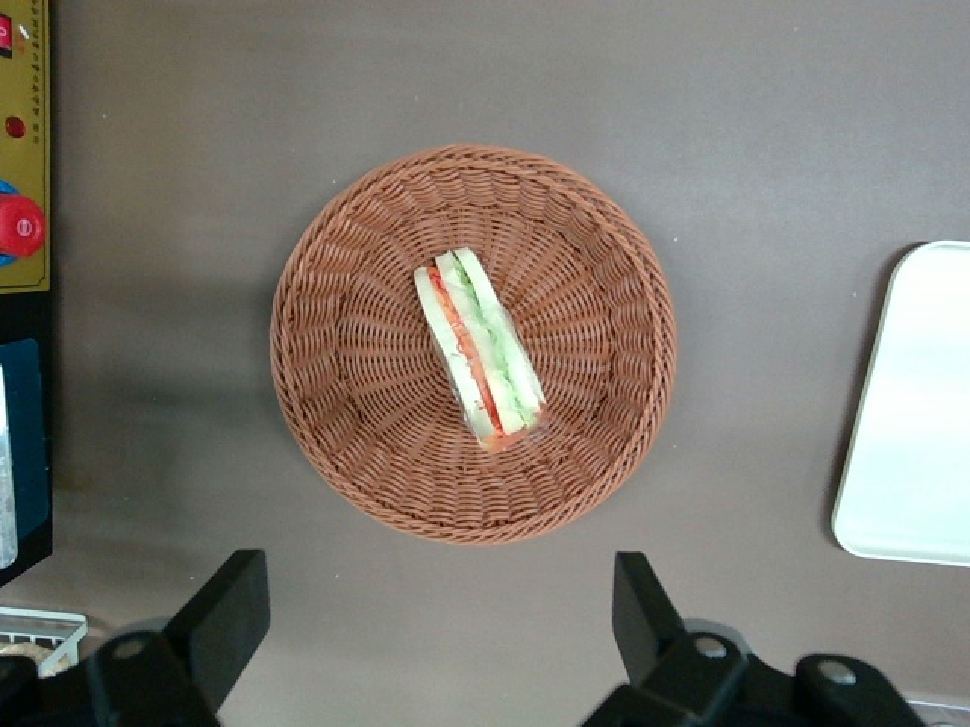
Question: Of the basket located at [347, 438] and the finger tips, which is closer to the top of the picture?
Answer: The basket located at [347, 438] is closer to the top edge than the finger tips.

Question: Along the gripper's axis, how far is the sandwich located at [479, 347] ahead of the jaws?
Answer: Something like 0.229 m.

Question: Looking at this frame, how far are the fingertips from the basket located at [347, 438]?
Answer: That's about 0.324 m.

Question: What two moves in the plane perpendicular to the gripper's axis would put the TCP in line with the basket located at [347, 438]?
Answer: Move 0.099 m left and 0.052 m down.

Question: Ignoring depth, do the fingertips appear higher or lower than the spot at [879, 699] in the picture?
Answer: In the picture, the fingertips appear higher than the spot at [879, 699].

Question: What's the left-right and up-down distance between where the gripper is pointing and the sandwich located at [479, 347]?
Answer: 0.007 m right and 0.030 m up.

